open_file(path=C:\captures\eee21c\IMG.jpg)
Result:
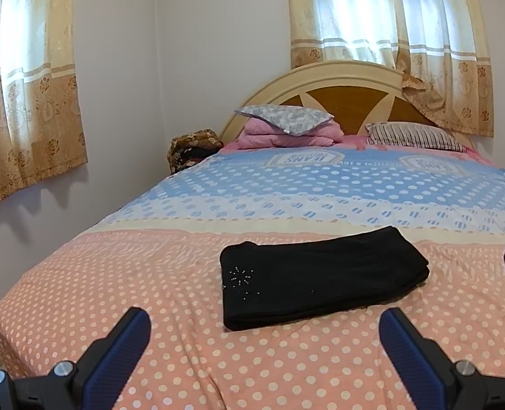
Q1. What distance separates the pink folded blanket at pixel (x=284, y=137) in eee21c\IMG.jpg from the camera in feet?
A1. 4.9 ft.

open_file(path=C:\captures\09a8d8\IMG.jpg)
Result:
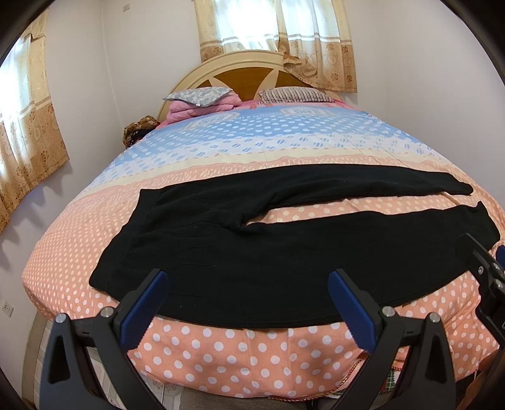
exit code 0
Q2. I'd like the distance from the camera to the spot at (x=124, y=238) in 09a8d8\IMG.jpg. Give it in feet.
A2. 1.0 ft.

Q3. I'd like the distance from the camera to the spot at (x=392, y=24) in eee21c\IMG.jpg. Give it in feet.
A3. 4.7 ft.

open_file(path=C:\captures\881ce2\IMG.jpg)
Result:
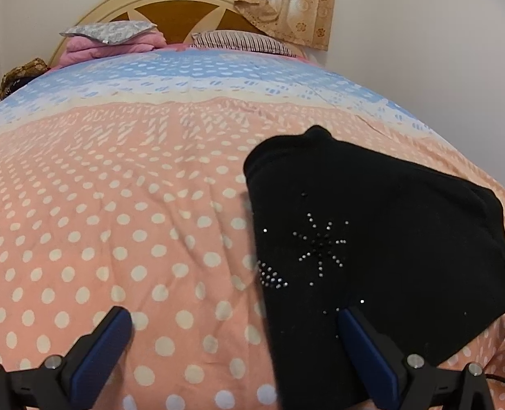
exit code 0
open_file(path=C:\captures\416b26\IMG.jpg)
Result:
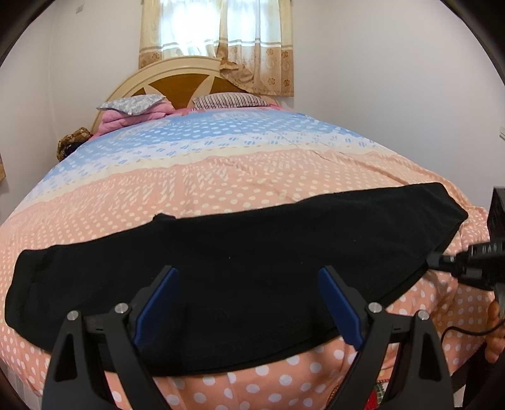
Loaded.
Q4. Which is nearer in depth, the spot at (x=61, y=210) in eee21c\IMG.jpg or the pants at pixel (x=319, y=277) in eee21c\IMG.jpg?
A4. The pants at pixel (x=319, y=277) in eee21c\IMG.jpg.

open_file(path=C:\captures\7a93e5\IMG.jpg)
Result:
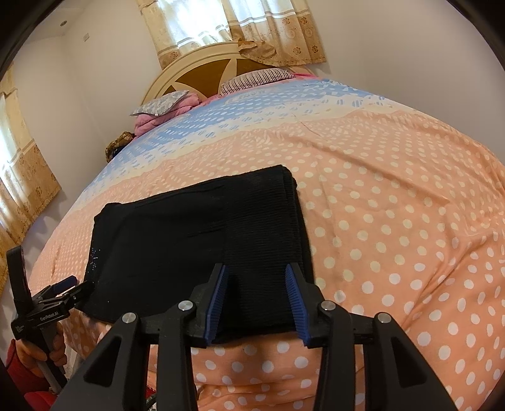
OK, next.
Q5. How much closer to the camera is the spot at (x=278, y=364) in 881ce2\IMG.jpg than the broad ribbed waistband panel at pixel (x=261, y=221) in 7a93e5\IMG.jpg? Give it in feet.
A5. 0.2 ft.

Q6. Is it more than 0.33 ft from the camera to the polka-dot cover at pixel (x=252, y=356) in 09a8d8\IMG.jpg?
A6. Yes.

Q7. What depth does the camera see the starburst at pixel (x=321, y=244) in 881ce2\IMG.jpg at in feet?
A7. 0.4 ft.

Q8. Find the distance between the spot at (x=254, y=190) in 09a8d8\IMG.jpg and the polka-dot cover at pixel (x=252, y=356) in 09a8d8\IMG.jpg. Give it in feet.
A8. 0.9 ft.

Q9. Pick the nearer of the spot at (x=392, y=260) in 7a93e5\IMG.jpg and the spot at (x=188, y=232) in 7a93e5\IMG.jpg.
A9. The spot at (x=392, y=260) in 7a93e5\IMG.jpg.

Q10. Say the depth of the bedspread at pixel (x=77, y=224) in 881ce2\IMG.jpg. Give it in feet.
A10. 0.5 ft.

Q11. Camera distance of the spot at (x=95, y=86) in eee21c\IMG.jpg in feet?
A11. 4.8 ft.

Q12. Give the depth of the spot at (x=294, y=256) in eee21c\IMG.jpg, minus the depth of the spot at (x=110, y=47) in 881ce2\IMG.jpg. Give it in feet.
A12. -1.8 ft.

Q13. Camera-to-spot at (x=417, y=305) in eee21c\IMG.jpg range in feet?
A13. 1.0 ft.

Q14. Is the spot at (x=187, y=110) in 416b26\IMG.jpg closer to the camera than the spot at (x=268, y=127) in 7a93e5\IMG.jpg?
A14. No.

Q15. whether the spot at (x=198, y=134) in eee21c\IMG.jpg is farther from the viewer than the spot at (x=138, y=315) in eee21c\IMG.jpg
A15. Yes.

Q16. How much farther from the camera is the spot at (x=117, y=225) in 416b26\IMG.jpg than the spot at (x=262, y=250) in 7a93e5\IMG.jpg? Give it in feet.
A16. 0.3 ft.

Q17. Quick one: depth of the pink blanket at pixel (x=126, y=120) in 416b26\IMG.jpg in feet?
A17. 3.5 ft.

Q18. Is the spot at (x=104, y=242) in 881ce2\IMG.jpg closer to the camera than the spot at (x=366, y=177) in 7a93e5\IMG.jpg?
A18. Yes.

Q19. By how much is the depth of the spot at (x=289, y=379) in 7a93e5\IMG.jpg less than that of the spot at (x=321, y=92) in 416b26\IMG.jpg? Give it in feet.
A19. 5.4 ft.

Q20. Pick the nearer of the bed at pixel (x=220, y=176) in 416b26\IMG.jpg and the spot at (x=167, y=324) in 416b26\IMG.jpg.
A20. The spot at (x=167, y=324) in 416b26\IMG.jpg.

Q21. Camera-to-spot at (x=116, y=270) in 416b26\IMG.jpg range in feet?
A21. 0.6 ft.

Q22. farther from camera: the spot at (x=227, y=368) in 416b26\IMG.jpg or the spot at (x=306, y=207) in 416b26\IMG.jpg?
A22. The spot at (x=306, y=207) in 416b26\IMG.jpg.

